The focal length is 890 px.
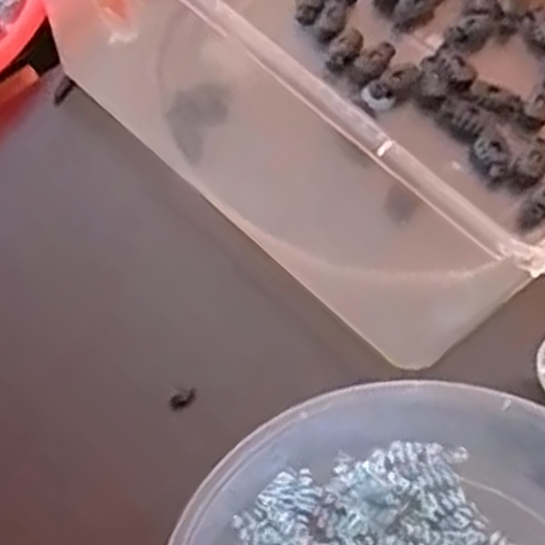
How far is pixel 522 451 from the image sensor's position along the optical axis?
43.0 cm

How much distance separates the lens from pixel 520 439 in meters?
0.43

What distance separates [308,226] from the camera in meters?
0.49

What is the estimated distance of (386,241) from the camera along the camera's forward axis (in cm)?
49.4

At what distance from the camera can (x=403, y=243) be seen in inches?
19.39

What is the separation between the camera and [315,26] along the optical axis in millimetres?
552

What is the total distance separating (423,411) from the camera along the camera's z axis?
40.4cm

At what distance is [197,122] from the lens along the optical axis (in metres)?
0.50

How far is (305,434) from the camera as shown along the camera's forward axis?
1.259 feet

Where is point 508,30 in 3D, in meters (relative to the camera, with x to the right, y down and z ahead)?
(0.133, -0.136, 0.575)
